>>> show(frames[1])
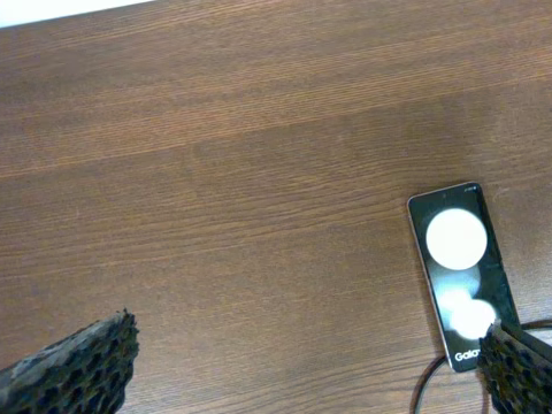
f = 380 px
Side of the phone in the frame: right.
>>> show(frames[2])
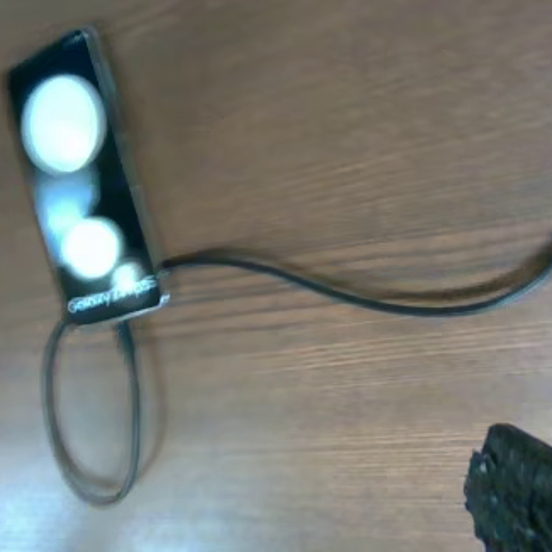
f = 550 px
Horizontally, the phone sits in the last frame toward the left.
